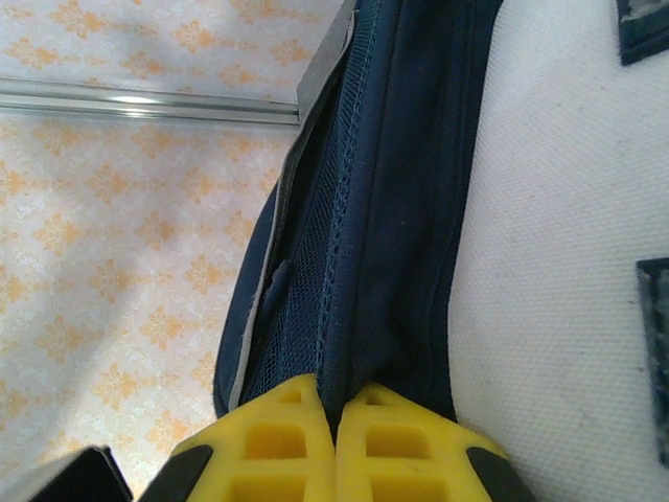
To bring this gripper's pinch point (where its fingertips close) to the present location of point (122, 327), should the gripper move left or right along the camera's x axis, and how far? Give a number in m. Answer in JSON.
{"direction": "left", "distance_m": 0.297}

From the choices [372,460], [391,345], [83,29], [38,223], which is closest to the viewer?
[372,460]

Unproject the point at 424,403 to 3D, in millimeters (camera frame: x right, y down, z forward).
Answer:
(19, 33, 88)

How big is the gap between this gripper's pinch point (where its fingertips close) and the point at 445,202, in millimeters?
52

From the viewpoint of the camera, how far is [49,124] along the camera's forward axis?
0.57m

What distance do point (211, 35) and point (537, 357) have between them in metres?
0.56

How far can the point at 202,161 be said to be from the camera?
2.110 feet

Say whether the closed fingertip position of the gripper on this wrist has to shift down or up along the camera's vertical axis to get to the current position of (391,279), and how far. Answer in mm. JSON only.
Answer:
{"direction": "up", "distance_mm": 28}

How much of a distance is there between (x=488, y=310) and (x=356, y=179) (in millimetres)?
37

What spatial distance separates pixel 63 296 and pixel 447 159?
1.956 feet

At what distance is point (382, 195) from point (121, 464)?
606mm

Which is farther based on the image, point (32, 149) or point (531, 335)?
point (32, 149)

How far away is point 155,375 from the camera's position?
563 millimetres

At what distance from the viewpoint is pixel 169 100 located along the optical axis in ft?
2.02

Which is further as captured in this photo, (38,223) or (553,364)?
(38,223)

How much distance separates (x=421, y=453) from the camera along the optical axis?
0.07m

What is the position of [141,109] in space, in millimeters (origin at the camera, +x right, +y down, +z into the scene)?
(-293, -205, 602)

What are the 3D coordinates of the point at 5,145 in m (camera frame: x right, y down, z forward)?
(-0.446, -0.136, 0.542)

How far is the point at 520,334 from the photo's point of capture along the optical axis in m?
0.07

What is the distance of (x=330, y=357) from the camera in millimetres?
77

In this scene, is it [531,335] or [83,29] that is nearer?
[531,335]

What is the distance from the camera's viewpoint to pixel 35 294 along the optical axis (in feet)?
1.72

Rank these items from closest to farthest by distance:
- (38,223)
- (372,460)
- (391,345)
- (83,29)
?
(372,460), (391,345), (83,29), (38,223)

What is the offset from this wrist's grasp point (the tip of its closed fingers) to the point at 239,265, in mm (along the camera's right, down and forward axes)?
(-154, -8, 542)

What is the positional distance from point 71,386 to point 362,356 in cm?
58.6

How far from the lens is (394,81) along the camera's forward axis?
0.09 metres

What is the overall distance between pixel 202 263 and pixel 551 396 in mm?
601
